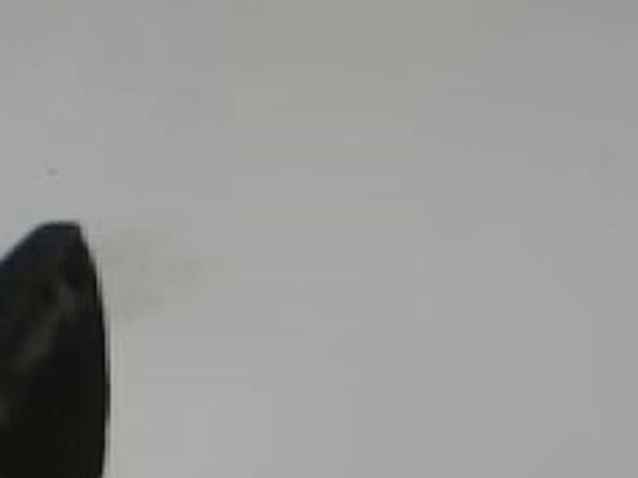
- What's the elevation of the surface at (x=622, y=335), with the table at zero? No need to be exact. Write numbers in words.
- zero centimetres
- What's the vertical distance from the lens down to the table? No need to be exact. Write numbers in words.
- thirty-three centimetres
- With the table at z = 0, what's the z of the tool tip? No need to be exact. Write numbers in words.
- twenty-two centimetres
